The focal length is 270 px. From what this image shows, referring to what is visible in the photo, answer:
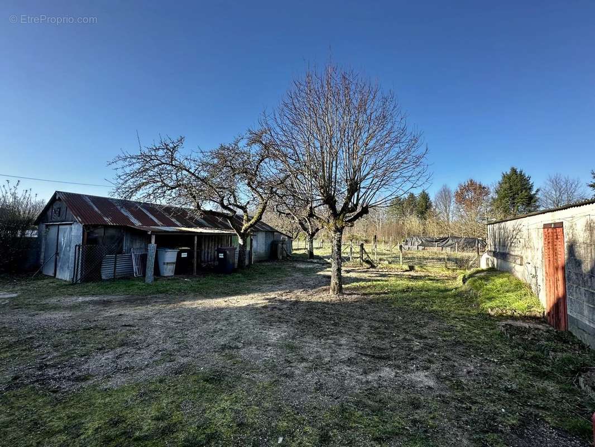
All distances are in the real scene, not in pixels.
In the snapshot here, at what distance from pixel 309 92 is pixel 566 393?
8.40 meters

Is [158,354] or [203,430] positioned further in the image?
[158,354]

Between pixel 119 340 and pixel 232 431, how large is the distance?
11.1ft

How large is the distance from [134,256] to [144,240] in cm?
116

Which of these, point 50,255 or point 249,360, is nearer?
point 249,360

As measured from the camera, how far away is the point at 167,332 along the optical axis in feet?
17.0

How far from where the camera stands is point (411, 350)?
14.7 feet

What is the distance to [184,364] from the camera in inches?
152

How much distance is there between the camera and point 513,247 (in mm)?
8148

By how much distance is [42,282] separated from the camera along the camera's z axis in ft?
34.3

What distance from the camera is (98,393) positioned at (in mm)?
3094

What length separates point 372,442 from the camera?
237cm

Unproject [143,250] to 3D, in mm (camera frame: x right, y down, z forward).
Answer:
(-7033, 1234, 12289)

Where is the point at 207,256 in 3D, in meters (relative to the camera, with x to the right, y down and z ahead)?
(-5.10, 1.85, 15.27)

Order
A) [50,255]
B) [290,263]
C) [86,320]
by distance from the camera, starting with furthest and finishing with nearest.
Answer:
[290,263]
[50,255]
[86,320]

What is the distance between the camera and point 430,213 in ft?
129

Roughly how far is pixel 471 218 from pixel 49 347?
3024 cm

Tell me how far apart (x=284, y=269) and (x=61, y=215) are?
1078 centimetres

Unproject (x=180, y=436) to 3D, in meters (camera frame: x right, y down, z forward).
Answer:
(-1.06, 1.92, 2.44)

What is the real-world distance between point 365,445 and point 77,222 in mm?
12970

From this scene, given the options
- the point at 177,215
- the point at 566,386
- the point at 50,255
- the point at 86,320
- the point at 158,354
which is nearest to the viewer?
the point at 566,386

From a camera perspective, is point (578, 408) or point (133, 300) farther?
point (133, 300)

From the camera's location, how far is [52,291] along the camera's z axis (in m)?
8.89
